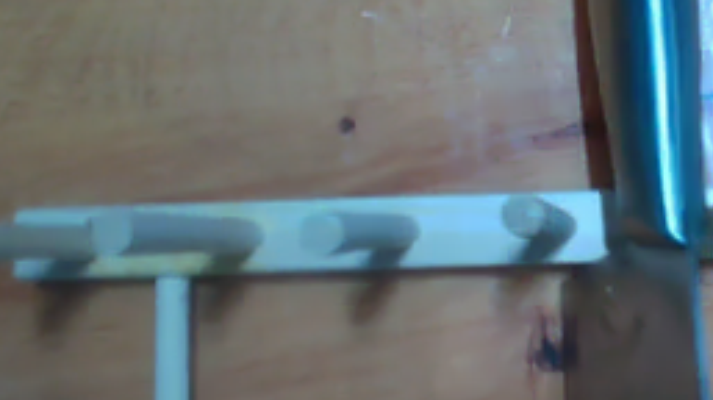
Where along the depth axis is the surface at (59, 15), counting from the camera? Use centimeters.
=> Roughly 38.1 cm.
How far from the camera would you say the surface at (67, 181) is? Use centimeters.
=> Roughly 37.9 cm.
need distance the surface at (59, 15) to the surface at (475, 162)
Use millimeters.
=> Roughly 129 mm.
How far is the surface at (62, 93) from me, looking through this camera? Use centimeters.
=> Roughly 38.1 cm.
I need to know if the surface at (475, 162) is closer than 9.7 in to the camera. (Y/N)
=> N.
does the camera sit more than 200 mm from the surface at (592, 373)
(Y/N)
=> Y.
